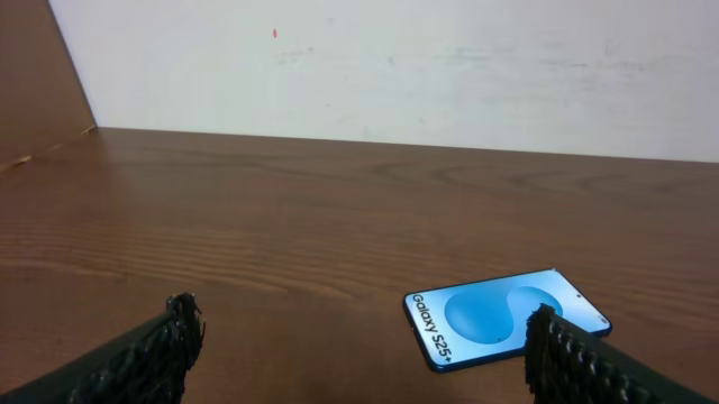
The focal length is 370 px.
left/right shift for the phone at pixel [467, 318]: 9 centimetres to the right
remaining stroke from the gripper tips to the phone: 15 centimetres
